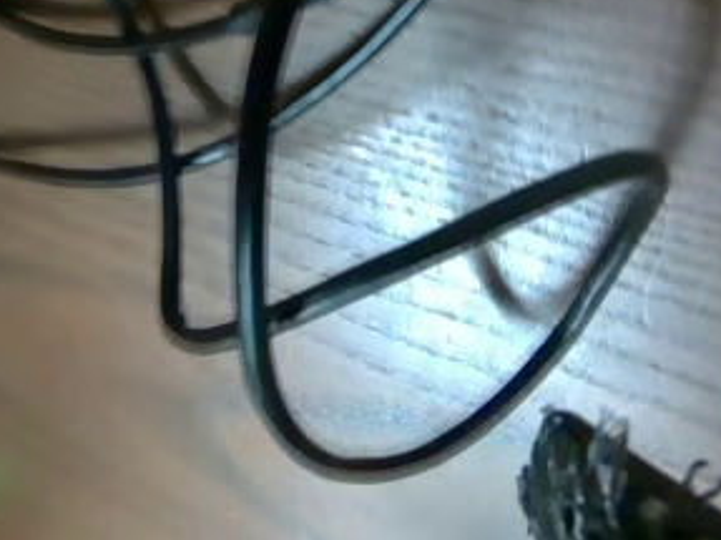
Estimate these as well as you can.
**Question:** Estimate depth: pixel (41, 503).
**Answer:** Around 11.5 in.

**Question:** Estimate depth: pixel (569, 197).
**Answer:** Around 6.7 in.

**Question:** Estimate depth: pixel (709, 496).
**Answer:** Around 7.6 in.

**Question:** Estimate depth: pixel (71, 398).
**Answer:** Around 10.1 in.

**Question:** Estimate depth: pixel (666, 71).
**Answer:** Around 6.0 in.

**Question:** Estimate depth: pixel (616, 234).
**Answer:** Around 6.7 in.

